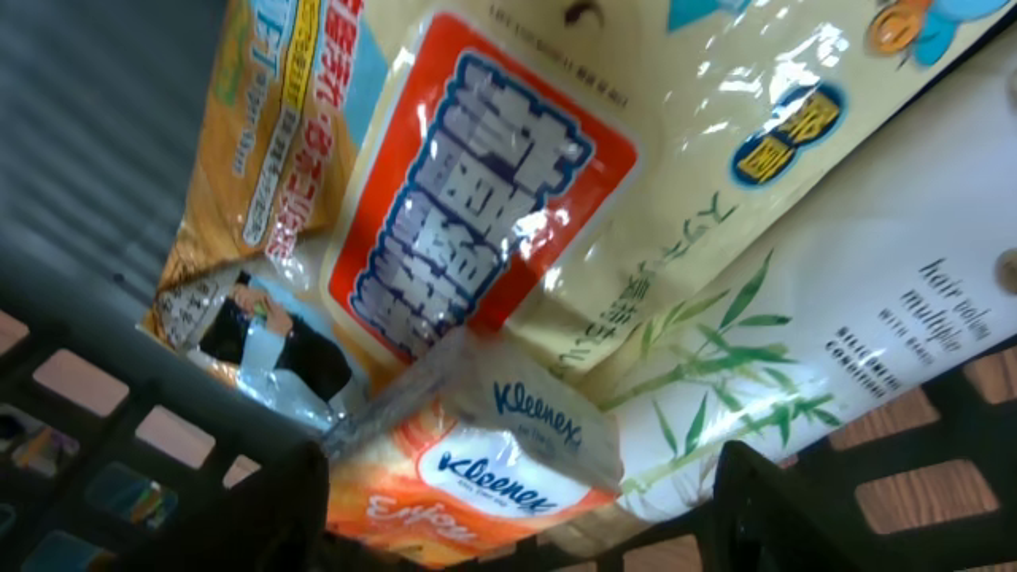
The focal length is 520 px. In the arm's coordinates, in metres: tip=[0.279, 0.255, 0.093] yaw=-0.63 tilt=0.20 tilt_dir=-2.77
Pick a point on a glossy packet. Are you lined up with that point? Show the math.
Glossy packet: at (474, 458)
Where the gripper would land: (510, 426)
Gap right in the image ~ -0.007 m
Gap up in the image ~ -0.007 m
Image right, in the arm's axes = (cos(yaw), sin(yaw)) = (cos(-0.63), sin(-0.63)) = (0.808, -0.589)
Image up, in the arm's axes = (-sin(yaw), cos(yaw)) = (0.589, 0.808)
Move = gap right * image right + gap up * image up = -0.007 * (0.808, -0.589) + (-0.007) * (0.589, 0.808) = (-0.010, -0.002) m
Target = tip + move = (0.279, 0.255) + (-0.010, -0.002) = (0.269, 0.253) m
Length of the move = sqrt((-0.010)**2 + (-0.002)**2) = 0.010 m
Lined up (within 0.02 m)? 0.010 < 0.02, so yes
